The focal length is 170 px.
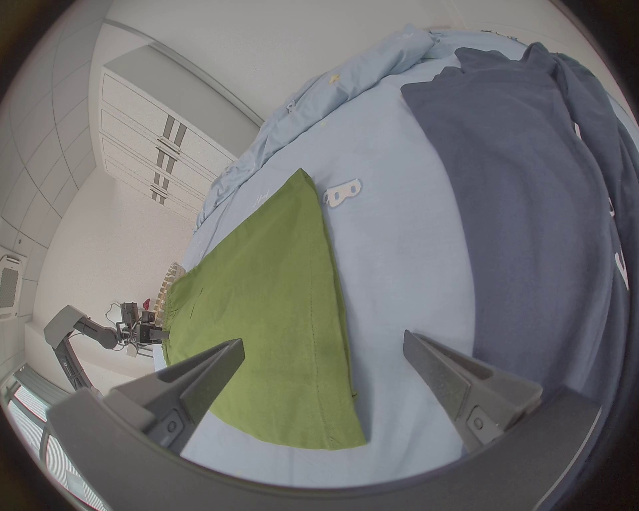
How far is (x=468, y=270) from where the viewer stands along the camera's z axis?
7.6 centimetres

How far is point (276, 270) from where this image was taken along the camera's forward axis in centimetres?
17.5

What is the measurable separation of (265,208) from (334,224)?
0.125 m

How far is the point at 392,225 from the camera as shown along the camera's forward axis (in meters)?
0.123

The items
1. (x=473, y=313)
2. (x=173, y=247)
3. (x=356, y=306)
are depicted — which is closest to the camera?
(x=473, y=313)

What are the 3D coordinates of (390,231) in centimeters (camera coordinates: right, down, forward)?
(5.4, -1.9, 12.2)

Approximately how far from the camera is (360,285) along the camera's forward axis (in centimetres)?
11.9

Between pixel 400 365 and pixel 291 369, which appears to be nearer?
pixel 400 365

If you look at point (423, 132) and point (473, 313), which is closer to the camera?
point (473, 313)

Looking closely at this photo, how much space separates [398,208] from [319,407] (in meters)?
0.148

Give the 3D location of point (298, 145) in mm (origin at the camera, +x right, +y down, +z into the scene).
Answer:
(-48, -264, 367)

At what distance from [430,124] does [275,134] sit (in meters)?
0.474

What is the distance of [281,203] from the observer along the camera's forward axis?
0.222 metres

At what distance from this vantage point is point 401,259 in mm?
108

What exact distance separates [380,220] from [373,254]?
3.0 cm

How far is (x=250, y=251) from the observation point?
0.206m

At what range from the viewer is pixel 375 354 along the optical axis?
0.091m

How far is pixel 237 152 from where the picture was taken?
112.3cm

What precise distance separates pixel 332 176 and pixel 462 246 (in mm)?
169

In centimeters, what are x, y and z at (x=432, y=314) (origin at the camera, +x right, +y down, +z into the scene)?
(6.2, 3.2, 8.1)

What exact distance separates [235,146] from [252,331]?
1.457 meters

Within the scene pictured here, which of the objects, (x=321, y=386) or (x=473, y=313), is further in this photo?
(x=321, y=386)

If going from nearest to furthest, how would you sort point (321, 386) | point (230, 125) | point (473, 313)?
point (473, 313) → point (321, 386) → point (230, 125)
